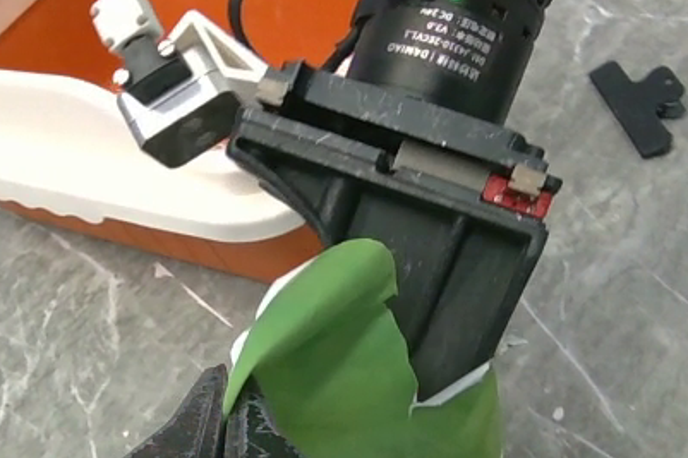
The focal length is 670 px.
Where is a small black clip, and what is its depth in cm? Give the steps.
Pixel: (637, 105)
Endpoints: (618, 119), (678, 79)
Size in the image = √((678 − 618)² + (119 − 79)²) = 72 px
True size ≈ 4.9 cm
Distance = focal length × true size / size in the image = 670 × 4.9 / 72 = 45.6 cm
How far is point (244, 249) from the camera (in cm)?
43.3
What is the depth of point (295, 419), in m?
0.157
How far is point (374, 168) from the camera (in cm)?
20.2
